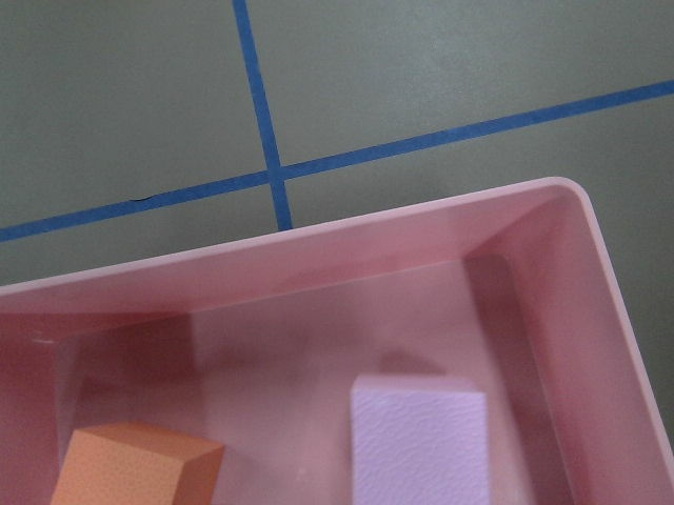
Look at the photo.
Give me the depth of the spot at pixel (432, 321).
30.8 centimetres.
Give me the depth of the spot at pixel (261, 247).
22.7 centimetres.
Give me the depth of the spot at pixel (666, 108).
33.2 centimetres.
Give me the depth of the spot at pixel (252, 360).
31.1 centimetres.
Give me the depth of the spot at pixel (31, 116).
36.7 centimetres.
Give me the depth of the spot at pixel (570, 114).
33.7 centimetres.
